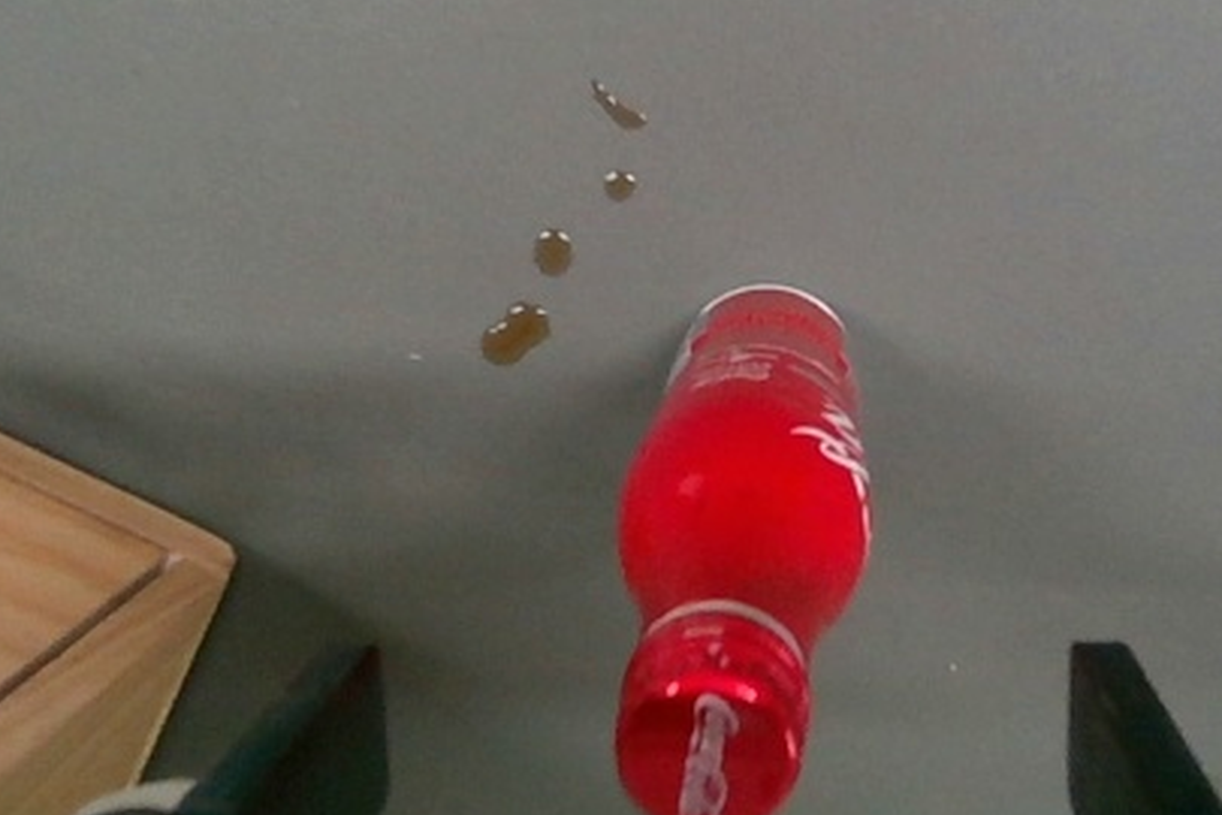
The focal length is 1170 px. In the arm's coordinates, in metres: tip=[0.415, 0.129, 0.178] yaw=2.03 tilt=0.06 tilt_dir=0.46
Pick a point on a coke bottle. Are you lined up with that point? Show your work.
Coke bottle: pixel (743, 514)
Spot straight below the gripper: (722, 601)
Error right in the image ≈ 0.001 m
Error up in the image ≈ -0.002 m
Image right, in the arm's axes = (cos(yaw), sin(yaw)) = (cos(2.03), sin(2.03)) = (-0.443, 0.896)
Image up, in the arm's axes = (-sin(yaw), cos(yaw)) = (-0.896, -0.443)
Move = error right × image right + error up × image up = 0.001 × (-0.443, 0.896) + (-0.002) × (-0.896, -0.443) = (0.001, 0.002) m
Goal = tip + move = (0.415, 0.129) + (0.001, 0.002) = (0.416, 0.131) m
Distance to move = √(0.001² + 0.002²) = 0.002 m
Lined up (within 0.02 m)? 0.002 < 0.02, so yes
